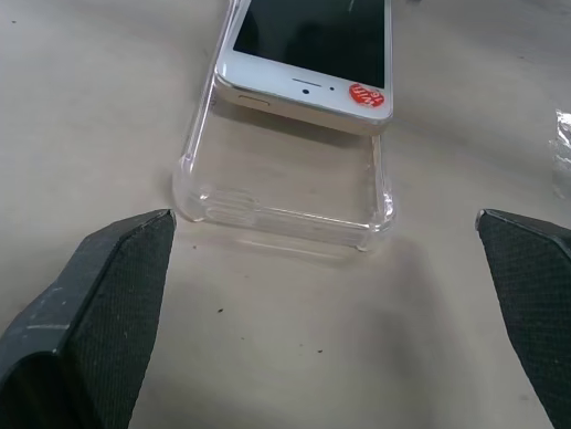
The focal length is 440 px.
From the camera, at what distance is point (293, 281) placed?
0.367 feet

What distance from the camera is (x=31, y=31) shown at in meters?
0.137

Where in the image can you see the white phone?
(315,33)

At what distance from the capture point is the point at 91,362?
61 mm

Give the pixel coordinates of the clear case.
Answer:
(287, 207)

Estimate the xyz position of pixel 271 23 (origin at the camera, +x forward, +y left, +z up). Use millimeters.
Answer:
(146, 5, 65)

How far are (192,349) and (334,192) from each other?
0.059 m

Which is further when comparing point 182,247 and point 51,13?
point 51,13

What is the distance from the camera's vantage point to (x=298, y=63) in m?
0.138

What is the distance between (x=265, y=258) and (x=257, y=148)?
0.118ft

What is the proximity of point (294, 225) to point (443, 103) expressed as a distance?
82 millimetres

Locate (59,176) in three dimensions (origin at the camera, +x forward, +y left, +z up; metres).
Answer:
(0.111, 0.058, 0.010)

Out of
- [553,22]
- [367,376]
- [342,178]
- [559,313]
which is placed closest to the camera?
[559,313]

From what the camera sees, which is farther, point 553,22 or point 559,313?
point 553,22

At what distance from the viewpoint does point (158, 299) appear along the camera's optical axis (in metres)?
0.091

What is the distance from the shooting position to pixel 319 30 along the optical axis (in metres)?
0.150

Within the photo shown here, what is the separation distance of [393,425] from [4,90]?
13.5 cm

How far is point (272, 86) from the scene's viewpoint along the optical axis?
130 mm

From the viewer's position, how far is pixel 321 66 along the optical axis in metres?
0.140
